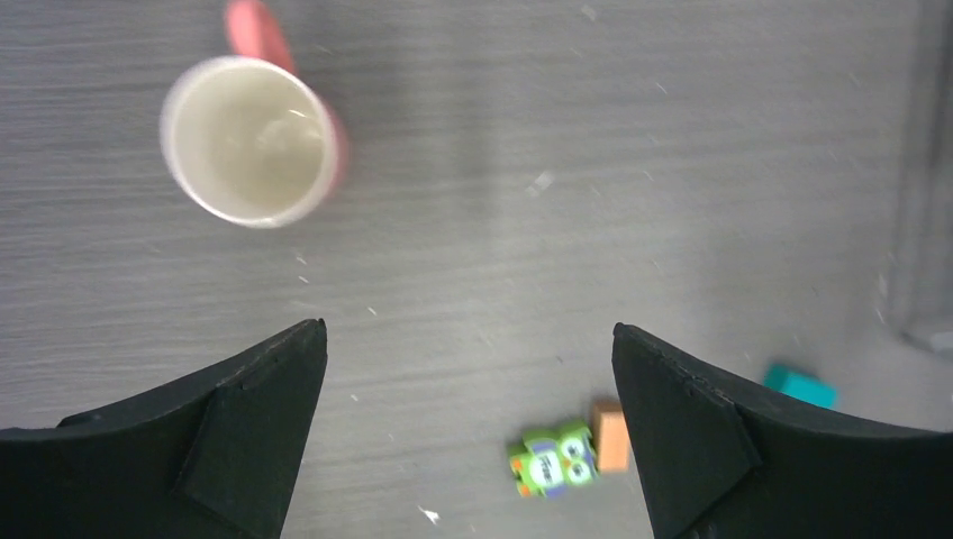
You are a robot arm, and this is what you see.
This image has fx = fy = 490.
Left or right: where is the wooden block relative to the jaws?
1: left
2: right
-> 2
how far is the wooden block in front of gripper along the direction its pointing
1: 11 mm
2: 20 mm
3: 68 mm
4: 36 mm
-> 3
